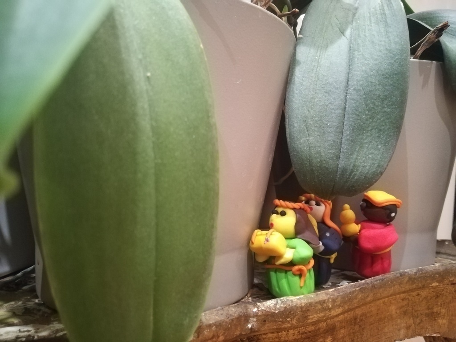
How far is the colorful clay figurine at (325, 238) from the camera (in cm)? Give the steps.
Edges: (306, 193), (324, 284)
Actual size ≈ 5.0 cm
Size in pixels = √((324 - 306)² + (284 - 193)²) = 93 px
Focal length ≈ 340 px
Distance from the camera = focal length · actual size / size in pixels = 340 · 5.0 / 93 = 18.3 cm
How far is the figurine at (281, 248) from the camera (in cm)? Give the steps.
Edges: (283, 200), (283, 297)
Actual size ≈ 4.7 cm
Size in pixels = 297 - 200 = 97 px
Distance from the camera = focal length · actual size / size in pixels = 340 · 4.7 / 97 = 16.5 cm
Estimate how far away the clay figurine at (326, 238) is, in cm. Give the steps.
Edges: (306, 193), (324, 284)
Actual size ≈ 5.0 cm
Size in pixels = √((324 - 306)² + (284 - 193)²) = 93 px
Distance from the camera = focal length · actual size / size in pixels = 340 · 5.0 / 93 = 18.3 cm
